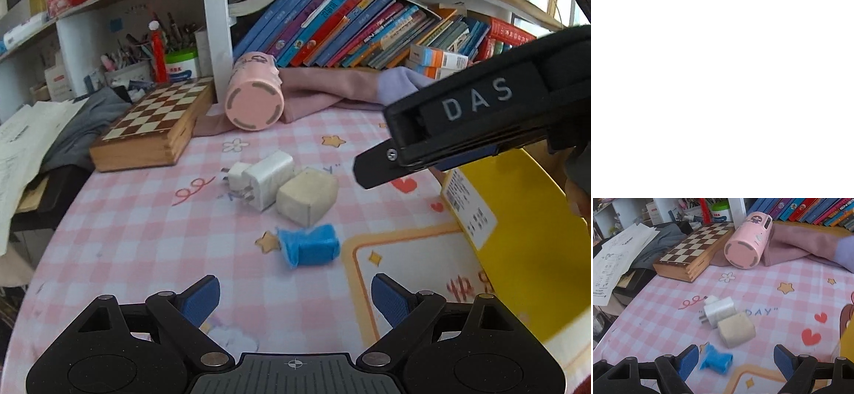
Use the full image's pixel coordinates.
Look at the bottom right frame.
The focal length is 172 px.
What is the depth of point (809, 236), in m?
0.372
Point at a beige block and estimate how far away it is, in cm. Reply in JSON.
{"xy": [736, 330], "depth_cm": 26.9}
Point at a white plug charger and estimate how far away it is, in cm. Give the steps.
Location: (719, 311)
Endpoints: (700, 320), (731, 298)
Apparent span = sqrt((731 - 700)^2 + (320 - 298)^2) = 38 px
Physical span ≈ 6.9 cm
Depth = focal length * physical span / apparent span = 172 * 6.9 / 38 = 31.2 cm
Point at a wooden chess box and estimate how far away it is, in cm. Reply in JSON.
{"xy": [695, 249], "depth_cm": 44.0}
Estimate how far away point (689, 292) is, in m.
0.400
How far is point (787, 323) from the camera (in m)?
0.293
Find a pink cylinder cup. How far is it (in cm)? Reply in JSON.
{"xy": [749, 242], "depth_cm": 34.9}
